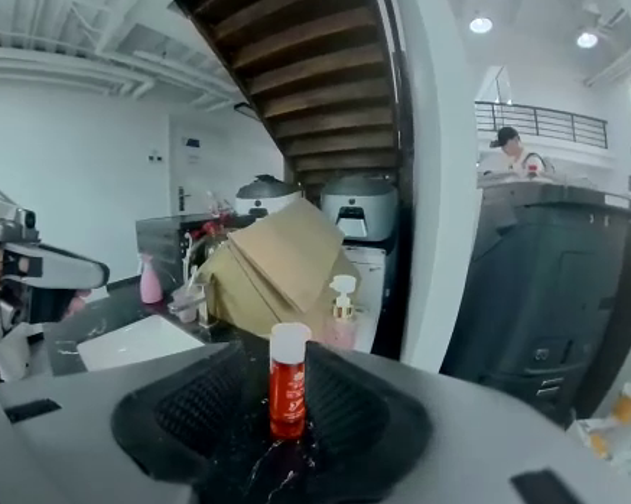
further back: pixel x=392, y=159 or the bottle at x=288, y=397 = pixel x=392, y=159
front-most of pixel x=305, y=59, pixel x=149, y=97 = pixel x=305, y=59
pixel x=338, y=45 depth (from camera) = 1.23 m
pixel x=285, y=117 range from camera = 1.97 m
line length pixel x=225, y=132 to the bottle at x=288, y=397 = 3.78 m
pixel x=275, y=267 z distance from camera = 0.52 m
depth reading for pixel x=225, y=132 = 3.04 m
